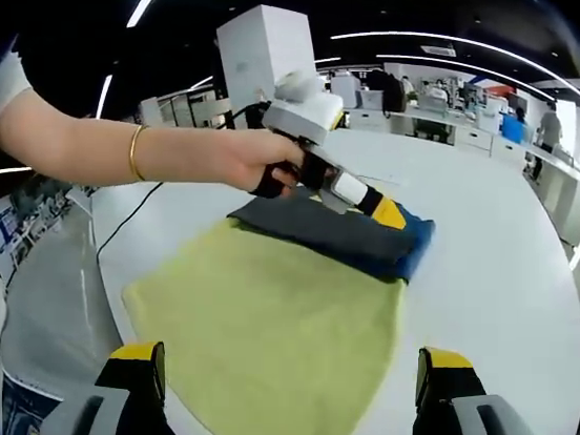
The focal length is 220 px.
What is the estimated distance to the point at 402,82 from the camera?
6.237 feet

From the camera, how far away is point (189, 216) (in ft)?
1.526

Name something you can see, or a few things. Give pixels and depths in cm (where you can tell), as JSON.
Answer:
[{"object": "white tabletop", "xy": [490, 254]}, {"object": "T-shirt", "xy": [280, 328], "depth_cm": 20.9}]

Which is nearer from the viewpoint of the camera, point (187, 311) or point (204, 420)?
point (204, 420)

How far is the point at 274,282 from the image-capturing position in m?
0.267

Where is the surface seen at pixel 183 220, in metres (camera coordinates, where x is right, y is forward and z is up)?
(-0.237, 0.456, -0.001)

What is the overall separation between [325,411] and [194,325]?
17.2 centimetres

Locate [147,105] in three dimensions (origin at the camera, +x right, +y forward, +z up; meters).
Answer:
(-3.850, 4.636, 3.225)

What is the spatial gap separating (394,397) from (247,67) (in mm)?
3406

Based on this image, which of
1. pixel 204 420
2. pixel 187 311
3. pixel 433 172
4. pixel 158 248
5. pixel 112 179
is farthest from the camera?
pixel 433 172

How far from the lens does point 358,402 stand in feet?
0.424

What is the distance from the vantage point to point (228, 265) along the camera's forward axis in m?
0.306

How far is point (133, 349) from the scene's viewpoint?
0.237 ft

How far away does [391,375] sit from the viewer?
0.473ft

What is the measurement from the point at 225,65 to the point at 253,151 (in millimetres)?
3520

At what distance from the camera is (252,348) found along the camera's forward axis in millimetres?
191

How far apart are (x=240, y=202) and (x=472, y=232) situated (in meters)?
0.468

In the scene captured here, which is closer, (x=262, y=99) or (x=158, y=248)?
(x=158, y=248)
